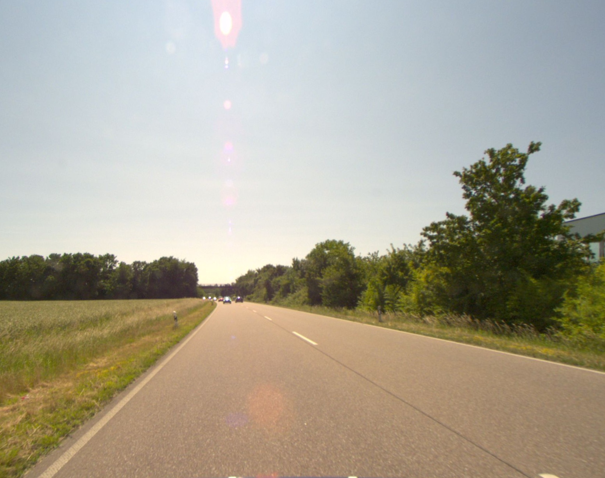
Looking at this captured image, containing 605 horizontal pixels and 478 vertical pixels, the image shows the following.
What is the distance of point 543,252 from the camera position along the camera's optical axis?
1851 centimetres

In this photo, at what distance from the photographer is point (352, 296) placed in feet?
114

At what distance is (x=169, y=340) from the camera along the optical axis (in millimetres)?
12114

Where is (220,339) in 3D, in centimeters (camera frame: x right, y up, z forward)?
(-319, -383, 1291)

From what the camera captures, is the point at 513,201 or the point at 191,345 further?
the point at 513,201

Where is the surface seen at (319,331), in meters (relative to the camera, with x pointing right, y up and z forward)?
(0.64, -4.06, 15.56)

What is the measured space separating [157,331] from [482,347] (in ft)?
46.7

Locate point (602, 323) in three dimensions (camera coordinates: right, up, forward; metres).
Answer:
(8.79, -2.72, 12.48)

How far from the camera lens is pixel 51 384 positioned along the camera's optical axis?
6.43 meters

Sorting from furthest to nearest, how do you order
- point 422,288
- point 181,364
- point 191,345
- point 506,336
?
point 422,288, point 506,336, point 191,345, point 181,364

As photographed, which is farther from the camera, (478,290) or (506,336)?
(478,290)

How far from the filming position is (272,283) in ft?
236

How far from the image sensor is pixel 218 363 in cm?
824

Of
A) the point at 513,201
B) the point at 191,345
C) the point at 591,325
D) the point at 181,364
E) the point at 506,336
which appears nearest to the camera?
the point at 181,364

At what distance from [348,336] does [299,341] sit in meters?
2.38

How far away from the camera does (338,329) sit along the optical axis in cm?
1643

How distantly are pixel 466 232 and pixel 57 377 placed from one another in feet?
55.9

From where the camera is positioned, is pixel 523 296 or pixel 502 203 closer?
pixel 523 296

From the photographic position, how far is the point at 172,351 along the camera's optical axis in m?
9.92

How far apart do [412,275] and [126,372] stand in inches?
926

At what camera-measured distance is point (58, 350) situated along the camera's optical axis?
8.88 metres

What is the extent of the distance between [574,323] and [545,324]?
5.24ft

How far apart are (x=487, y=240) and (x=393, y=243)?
12.0m
